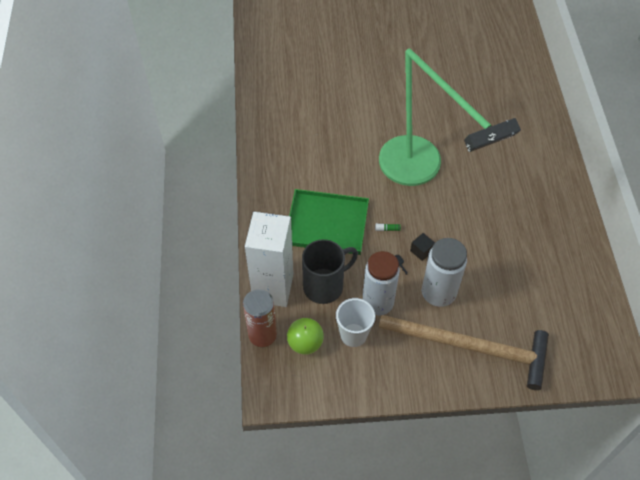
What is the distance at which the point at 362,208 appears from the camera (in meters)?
1.650

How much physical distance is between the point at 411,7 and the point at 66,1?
32.59 inches

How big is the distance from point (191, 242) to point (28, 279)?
1401 mm

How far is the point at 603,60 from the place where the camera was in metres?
3.150

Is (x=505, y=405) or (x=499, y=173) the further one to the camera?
(x=499, y=173)

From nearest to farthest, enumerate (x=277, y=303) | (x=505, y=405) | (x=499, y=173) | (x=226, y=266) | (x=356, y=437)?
(x=505, y=405) → (x=277, y=303) → (x=499, y=173) → (x=356, y=437) → (x=226, y=266)

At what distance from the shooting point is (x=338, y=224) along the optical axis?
1.628m

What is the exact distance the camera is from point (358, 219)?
5.365ft

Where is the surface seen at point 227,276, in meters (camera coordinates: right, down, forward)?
(-0.303, 0.120, 2.616)

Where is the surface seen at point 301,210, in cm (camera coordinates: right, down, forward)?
(-3.8, -6.1, 164.7)

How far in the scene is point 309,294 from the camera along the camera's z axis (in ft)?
4.988

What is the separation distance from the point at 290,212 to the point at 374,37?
0.557 meters

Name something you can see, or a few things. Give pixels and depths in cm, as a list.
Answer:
- mug (323, 263): 155.2 cm
- jar (444, 272): 142.1 cm

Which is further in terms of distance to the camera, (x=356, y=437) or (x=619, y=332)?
(x=356, y=437)

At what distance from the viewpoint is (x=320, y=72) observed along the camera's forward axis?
1.861m

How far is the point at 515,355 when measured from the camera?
1451 millimetres

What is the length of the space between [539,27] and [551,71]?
0.482 ft

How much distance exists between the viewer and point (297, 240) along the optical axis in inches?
63.28
